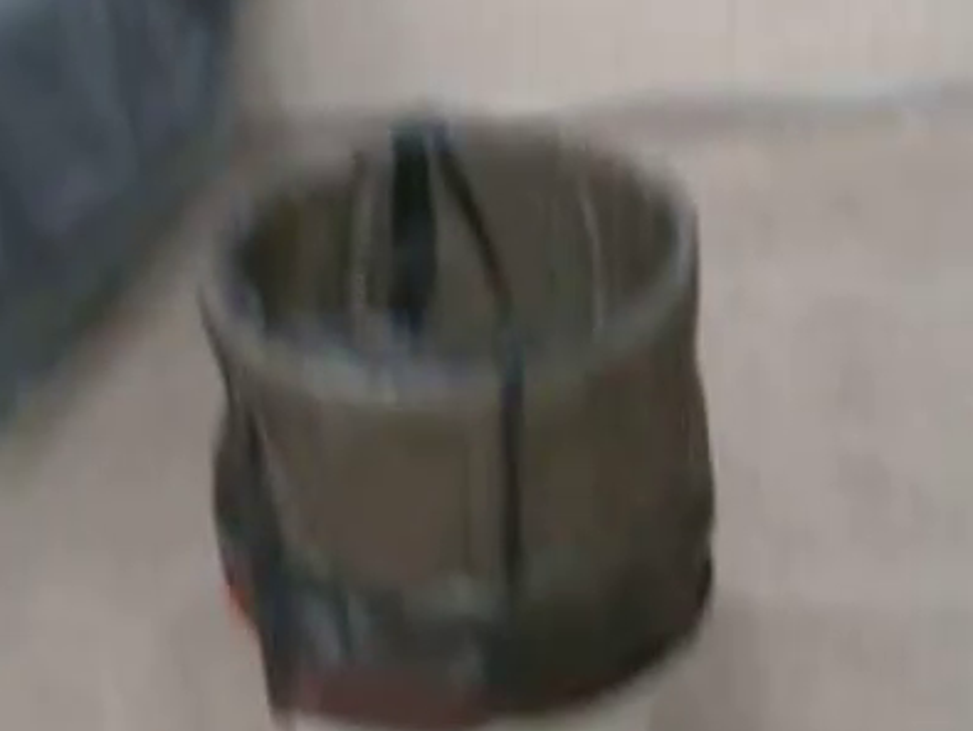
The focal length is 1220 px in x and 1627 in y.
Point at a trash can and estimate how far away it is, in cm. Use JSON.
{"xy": [450, 309], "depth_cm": 73.5}
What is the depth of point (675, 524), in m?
0.57
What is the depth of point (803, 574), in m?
0.82
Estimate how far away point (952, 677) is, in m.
0.72
